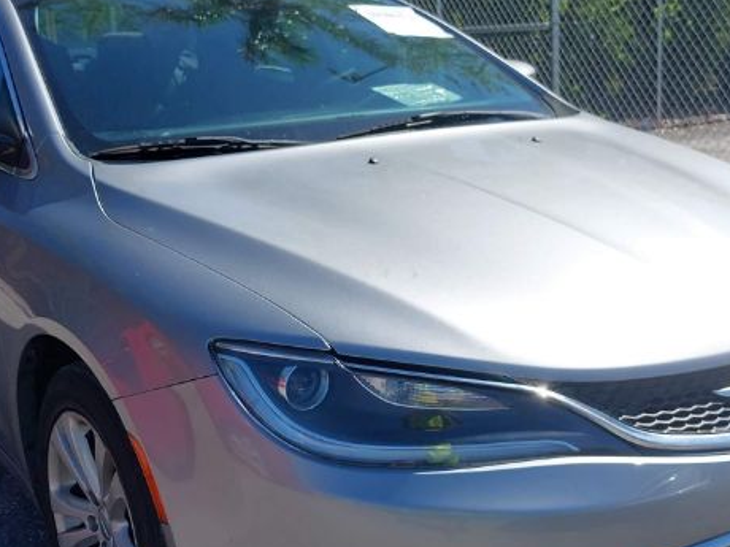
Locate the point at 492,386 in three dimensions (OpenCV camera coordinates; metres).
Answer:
(0.23, 0.20, 2.07)

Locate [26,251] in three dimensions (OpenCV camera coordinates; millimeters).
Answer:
(-827, -55, 2813)

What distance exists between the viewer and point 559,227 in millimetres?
2581

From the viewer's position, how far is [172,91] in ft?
10.6

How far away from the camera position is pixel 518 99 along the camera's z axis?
375 cm

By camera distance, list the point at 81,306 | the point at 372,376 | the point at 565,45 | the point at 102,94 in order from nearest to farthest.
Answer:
the point at 372,376, the point at 81,306, the point at 102,94, the point at 565,45

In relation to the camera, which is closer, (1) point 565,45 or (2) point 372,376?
(2) point 372,376

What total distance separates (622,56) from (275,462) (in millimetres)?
11218

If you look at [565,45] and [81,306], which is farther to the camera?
[565,45]

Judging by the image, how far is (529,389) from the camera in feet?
6.78

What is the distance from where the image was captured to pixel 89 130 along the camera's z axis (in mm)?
2995

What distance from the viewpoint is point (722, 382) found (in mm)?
2187

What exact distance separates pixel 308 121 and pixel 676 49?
35.3ft

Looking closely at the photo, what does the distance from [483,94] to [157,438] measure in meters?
1.88

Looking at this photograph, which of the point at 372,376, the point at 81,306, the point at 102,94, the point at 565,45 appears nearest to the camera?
the point at 372,376

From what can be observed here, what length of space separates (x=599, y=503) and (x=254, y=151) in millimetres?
1428

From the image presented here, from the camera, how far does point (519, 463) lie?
6.64ft

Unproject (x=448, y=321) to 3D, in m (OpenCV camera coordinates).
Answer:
(0.16, 0.09, 2.16)

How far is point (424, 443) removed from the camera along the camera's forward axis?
204 centimetres

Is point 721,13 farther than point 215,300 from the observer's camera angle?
Yes

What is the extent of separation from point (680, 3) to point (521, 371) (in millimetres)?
11757

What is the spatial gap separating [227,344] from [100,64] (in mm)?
1377

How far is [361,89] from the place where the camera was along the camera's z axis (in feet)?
11.4
